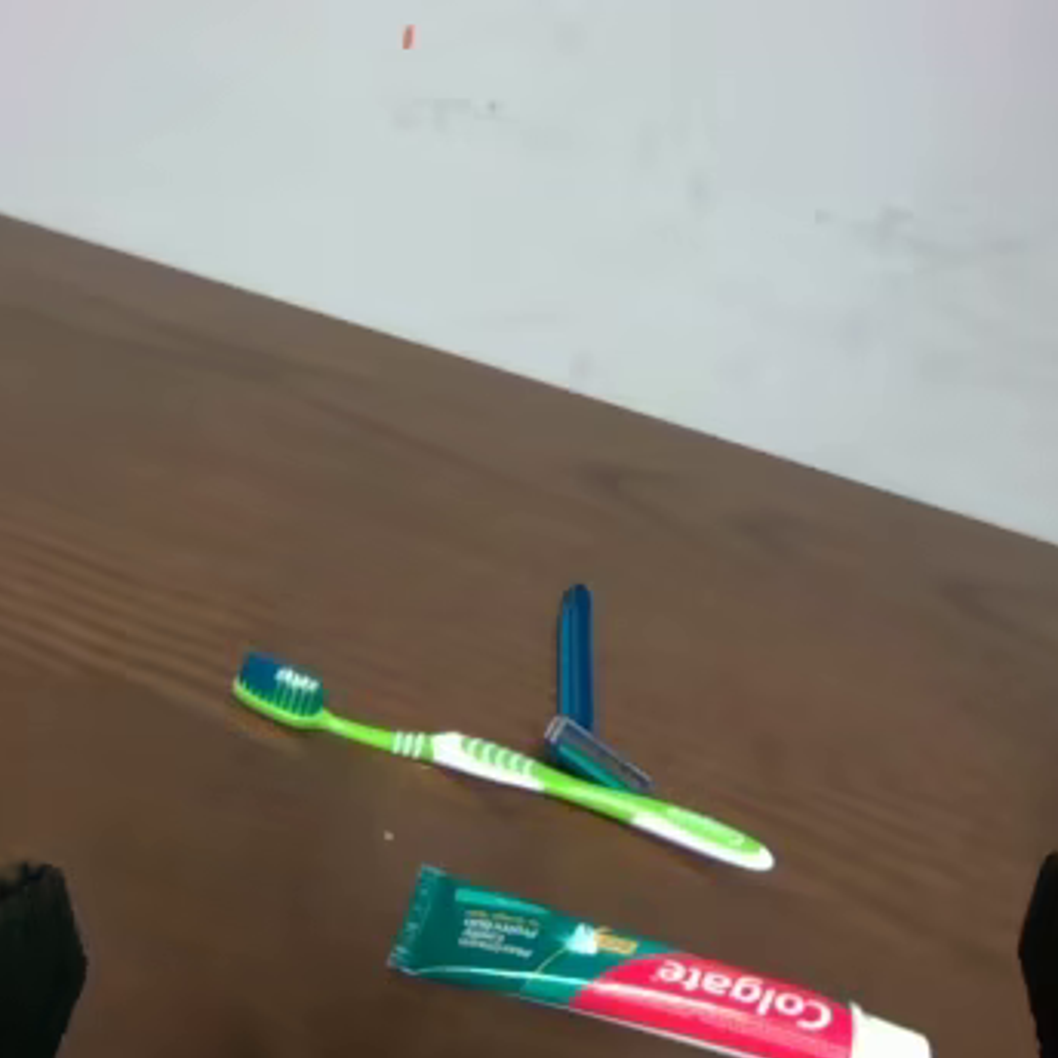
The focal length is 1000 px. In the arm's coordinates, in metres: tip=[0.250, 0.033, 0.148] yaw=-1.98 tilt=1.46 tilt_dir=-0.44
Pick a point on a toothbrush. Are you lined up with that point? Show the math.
Toothbrush: at (278, 690)
Where the gripper would land, going straight down: below the picture
Error right in the picture ~ -0.043 m
Error up in the picture ~ 0.190 m
Picture right, in the arm's axes = (cos(yaw), sin(yaw)) = (cos(-1.98), sin(-1.98)) = (-0.398, -0.917)
Picture up, in the arm's axes = (-sin(yaw), cos(yaw)) = (0.917, -0.398)
Move = error right * picture right + error up * picture up = -0.043 * (-0.398, -0.917) + 0.190 * (0.917, -0.398) = (0.191, -0.036) m
Target = tip + move = (0.250, 0.033) + (0.191, -0.036) = (0.441, -0.003) m
Length of the move = sqrt(0.191**2 + (-0.036)**2) = 0.194 m
Lined up (within 0.02 m)? 0.194 >= 0.02, so no
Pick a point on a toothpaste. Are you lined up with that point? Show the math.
Toothpaste: at (481, 939)
Where the gripper would land, going straight down: below the picture
Error right in the picture ~ 0.028 m
Error up in the picture ~ 0.108 m
Picture right, in the arm's axes = (cos(yaw), sin(yaw)) = (cos(-1.98), sin(-1.98)) = (-0.398, -0.917)
Picture up, in the arm's axes = (-sin(yaw), cos(yaw)) = (0.917, -0.398)
Move = error right * picture right + error up * picture up = 0.028 * (-0.398, -0.917) + 0.108 * (0.917, -0.398) = (0.088, -0.069) m
Target = tip + move = (0.250, 0.033) + (0.088, -0.069) = (0.338, -0.036) m
Length of the move = sqrt(0.088**2 + (-0.069)**2) = 0.112 m
Lined up (within 0.02 m)? 0.112 >= 0.02, so no
